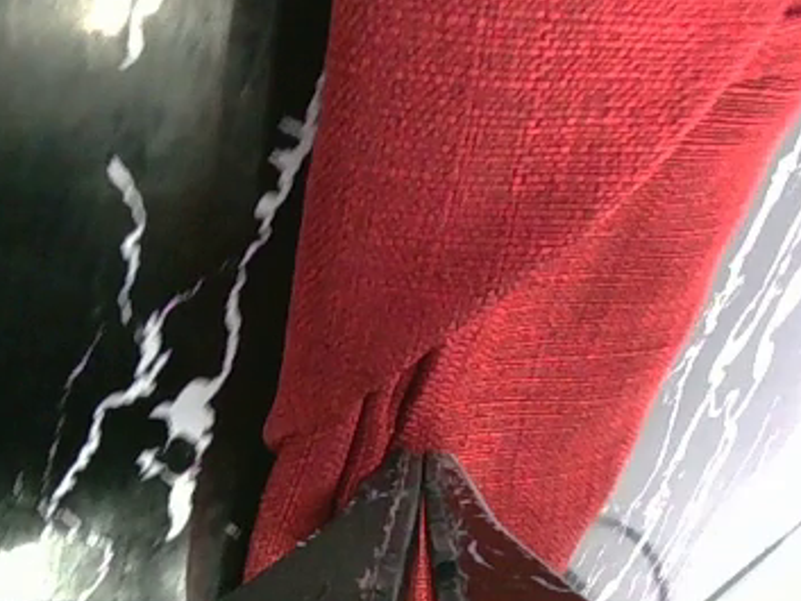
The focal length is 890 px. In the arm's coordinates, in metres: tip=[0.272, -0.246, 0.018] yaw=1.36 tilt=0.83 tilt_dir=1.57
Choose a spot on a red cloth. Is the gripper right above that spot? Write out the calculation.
Red cloth: at (591, 14)
Going straight down, the gripper lands at: (370, 436)
Offset right in the picture ~ 0.018 m
Offset up in the picture ~ 0.074 m
Picture right, in the arm's axes = (cos(yaw), sin(yaw)) = (cos(1.36), sin(1.36)) = (0.209, 0.978)
Picture up, in the arm's axes = (-sin(yaw), cos(yaw)) = (-0.978, 0.209)
Move = offset right * picture right + offset up * picture up = 0.018 * (0.209, 0.978) + 0.074 * (-0.978, 0.209) = (-0.069, 0.033) m
New position = tip + move = (0.272, -0.246) + (-0.069, 0.033) = (0.203, -0.213) m
Length of the move = sqrt((-0.069)**2 + 0.033**2) = 0.076 m
Lined up (within 0.02 m)? 0.076 >= 0.02, so no
